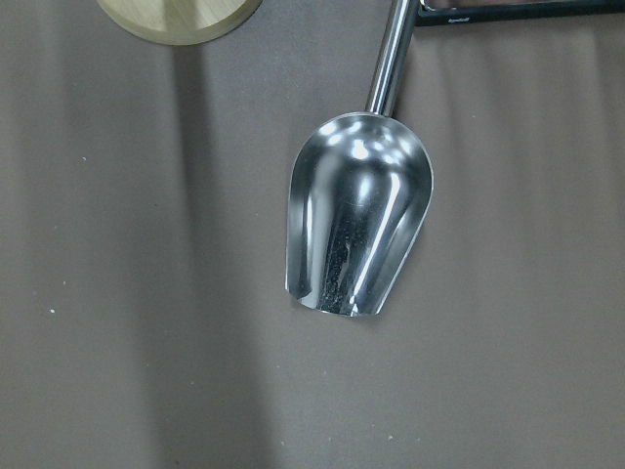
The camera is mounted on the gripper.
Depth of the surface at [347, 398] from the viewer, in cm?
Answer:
34.4 centimeters
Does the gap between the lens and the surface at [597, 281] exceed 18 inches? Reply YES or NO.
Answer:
NO
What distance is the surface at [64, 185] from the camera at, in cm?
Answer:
34.6 centimeters
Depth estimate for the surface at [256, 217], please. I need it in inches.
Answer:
13.6 inches
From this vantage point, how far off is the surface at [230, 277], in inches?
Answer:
13.6 inches
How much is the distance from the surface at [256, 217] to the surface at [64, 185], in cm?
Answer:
14.9 centimeters
